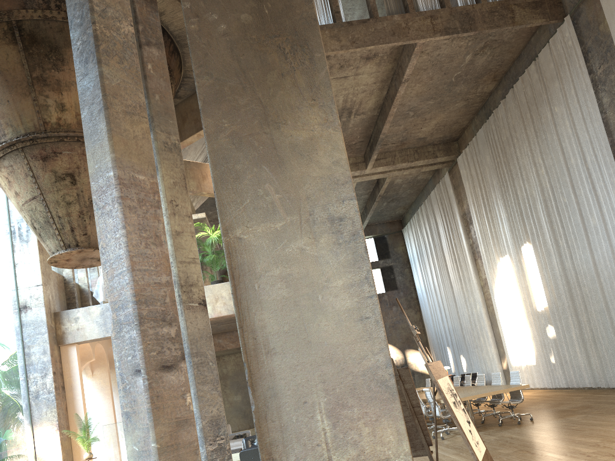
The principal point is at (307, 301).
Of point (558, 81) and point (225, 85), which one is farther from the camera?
point (558, 81)

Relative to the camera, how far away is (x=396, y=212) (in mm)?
27229

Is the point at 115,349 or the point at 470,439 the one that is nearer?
the point at 115,349

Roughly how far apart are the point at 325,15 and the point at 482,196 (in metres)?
8.58

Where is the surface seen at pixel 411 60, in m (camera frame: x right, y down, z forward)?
(2.55, -5.93, 12.99)

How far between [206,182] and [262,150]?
6.80 meters

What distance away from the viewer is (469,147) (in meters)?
18.5

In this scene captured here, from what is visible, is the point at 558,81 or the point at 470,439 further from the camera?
the point at 558,81

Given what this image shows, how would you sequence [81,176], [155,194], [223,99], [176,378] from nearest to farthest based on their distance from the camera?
[176,378] < [155,194] < [223,99] < [81,176]

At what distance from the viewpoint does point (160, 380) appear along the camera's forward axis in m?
3.18

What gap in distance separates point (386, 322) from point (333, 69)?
16446 millimetres

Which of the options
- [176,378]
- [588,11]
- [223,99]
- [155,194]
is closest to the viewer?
[176,378]

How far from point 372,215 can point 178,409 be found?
24.7m

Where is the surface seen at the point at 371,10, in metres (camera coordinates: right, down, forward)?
(1.48, -6.76, 12.24)

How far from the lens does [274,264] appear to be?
405cm

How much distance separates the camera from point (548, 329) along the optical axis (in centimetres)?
1545

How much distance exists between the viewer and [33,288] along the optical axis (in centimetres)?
1071

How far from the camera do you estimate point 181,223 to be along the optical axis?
5.28 meters

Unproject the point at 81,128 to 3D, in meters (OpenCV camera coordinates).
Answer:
(-2.64, -2.03, 6.17)

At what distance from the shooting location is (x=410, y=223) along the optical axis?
1050 inches

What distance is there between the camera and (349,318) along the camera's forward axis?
4009 mm

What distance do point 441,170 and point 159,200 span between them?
789 inches

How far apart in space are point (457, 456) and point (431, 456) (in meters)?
2.68
